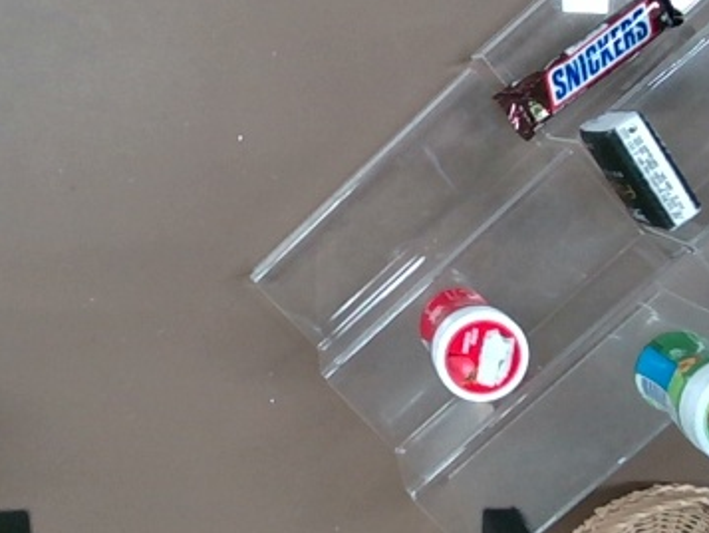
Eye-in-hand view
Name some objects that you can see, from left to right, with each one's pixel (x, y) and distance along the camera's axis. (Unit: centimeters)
white red round container: [479, 353], 40.6 cm
chocolate bar: [634, 162], 44.0 cm

